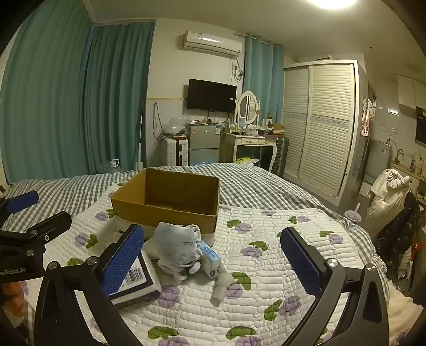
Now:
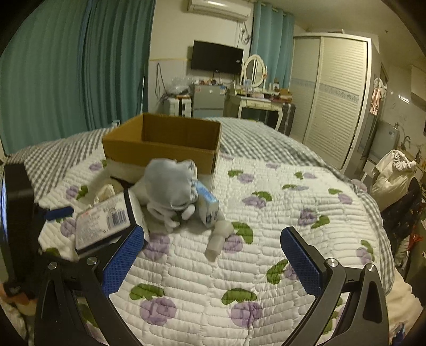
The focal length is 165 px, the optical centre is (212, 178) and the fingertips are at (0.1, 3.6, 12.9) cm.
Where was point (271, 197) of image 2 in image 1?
[266, 247]
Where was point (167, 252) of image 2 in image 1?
[178, 301]
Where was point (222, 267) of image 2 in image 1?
[226, 310]
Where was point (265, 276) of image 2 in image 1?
[262, 315]
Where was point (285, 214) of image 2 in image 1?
[279, 262]
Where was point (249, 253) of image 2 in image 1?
[248, 298]
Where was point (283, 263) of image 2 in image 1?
[278, 303]
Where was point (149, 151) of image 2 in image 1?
[156, 213]
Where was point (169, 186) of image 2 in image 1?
[178, 249]
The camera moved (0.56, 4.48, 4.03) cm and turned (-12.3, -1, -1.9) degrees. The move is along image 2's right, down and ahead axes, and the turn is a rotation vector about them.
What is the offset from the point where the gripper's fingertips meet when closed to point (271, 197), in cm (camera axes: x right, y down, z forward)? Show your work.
Same point in image 1: (266, 247)
Lens distortion: too large to triangulate
Depth by eye: about 31.9 cm
Right of the camera: about 12.0 cm
Down from the camera: about 3.9 cm
Offset = (right, down, depth) - fingertips = (12.0, 3.9, 31.9) - (0.1, 3.6, 12.9) = (11.9, 0.3, 19.0) cm
Would the fingertips close on that exact spot? no
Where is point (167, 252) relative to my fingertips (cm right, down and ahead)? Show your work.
Same point in image 1: (178, 301)
Lens distortion: too large to triangulate
Depth by eye: about 20.3 cm
Right of the camera: about -6.2 cm
Down from the camera: about 10.1 cm
Offset = (right, down, depth) - fingertips = (-6.2, 10.1, 20.3) - (0.1, 3.6, 12.9) = (-6.3, 6.5, 7.4) cm
Would the fingertips close on that exact spot? no
